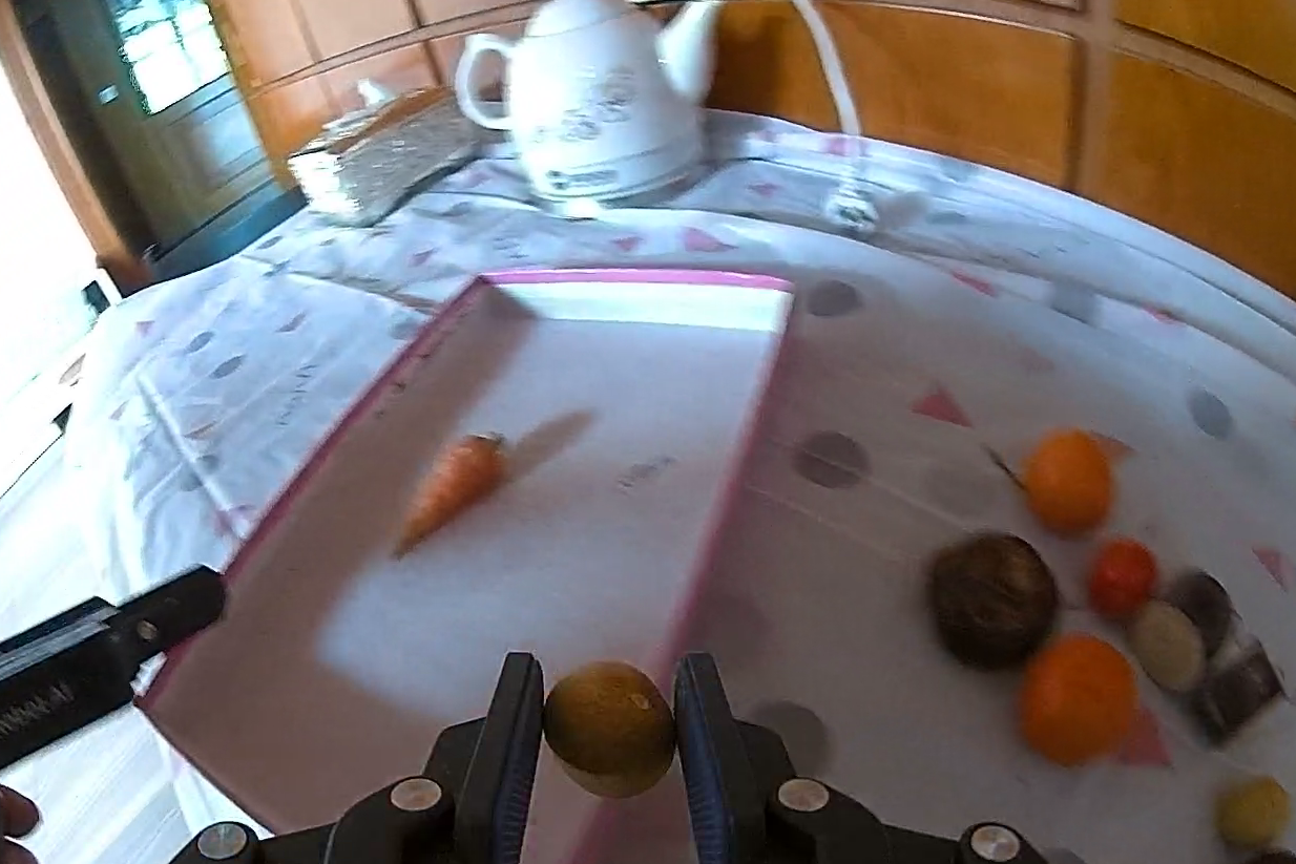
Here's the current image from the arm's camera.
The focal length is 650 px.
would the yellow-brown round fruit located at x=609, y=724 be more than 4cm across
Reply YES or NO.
NO
